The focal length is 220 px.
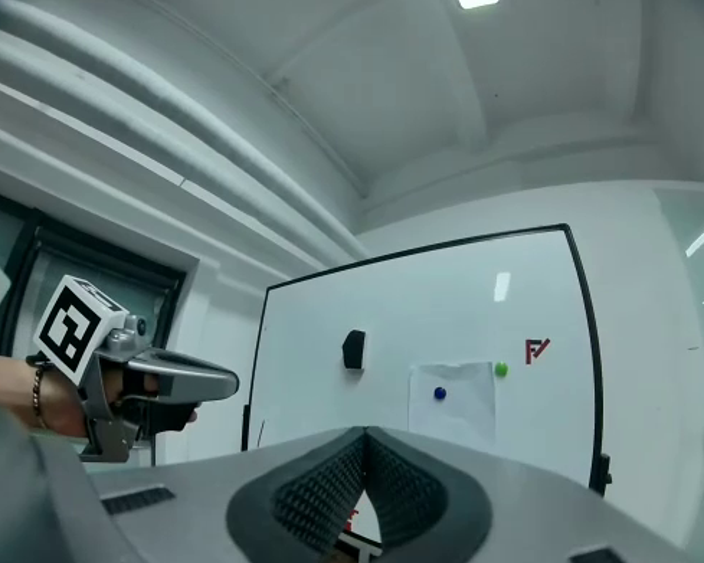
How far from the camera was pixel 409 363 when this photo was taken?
0.541m

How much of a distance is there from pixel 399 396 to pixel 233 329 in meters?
0.929

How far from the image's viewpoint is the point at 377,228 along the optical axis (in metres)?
1.902

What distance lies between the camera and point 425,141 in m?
1.919

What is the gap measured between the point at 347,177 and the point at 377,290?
1.835 metres

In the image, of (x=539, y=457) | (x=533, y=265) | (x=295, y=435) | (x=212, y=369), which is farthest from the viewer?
(x=295, y=435)

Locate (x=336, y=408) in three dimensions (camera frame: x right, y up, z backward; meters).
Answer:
(-0.053, -0.390, -0.602)

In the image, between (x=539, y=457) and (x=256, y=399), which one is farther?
(x=256, y=399)

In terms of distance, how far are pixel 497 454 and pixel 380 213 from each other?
200.4cm

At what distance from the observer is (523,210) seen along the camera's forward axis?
122.1 cm

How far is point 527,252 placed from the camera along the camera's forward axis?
484mm

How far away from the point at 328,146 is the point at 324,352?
1.939 m

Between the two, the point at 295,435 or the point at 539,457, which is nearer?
the point at 539,457

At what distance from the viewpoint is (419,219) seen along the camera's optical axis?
5.516 ft

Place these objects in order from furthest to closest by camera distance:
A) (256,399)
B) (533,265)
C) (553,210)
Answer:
(553,210) → (256,399) → (533,265)

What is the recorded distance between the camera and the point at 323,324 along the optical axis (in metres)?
0.765

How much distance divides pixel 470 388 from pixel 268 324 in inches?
33.17

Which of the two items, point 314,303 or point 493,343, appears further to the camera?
point 314,303

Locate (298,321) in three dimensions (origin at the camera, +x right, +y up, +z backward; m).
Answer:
(-0.213, -0.157, -0.843)

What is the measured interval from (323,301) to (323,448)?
0.739m

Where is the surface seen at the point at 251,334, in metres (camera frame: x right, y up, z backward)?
(-0.562, -0.283, -1.126)

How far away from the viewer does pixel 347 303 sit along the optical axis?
0.743 meters

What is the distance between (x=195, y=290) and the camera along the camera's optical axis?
3.009 ft
